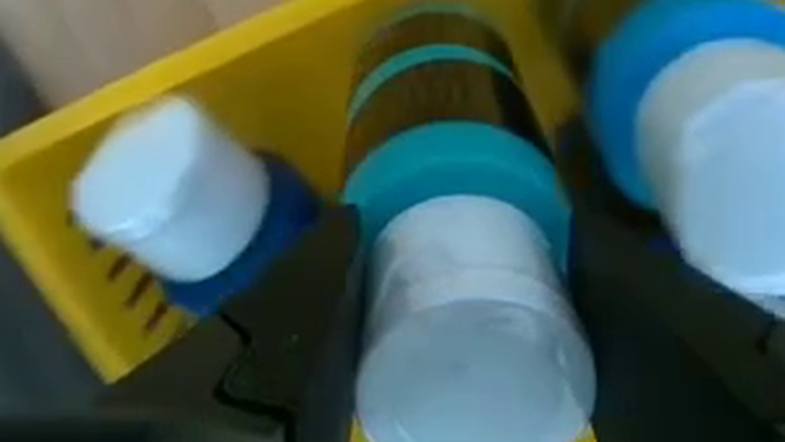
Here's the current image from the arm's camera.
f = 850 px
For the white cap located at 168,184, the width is 1.2 in.
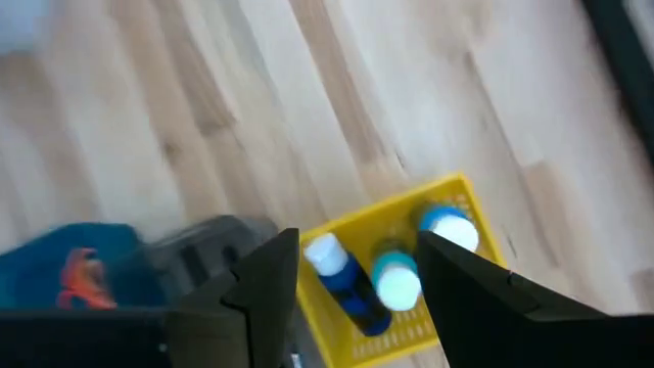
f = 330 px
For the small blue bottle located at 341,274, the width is 1.2 in.
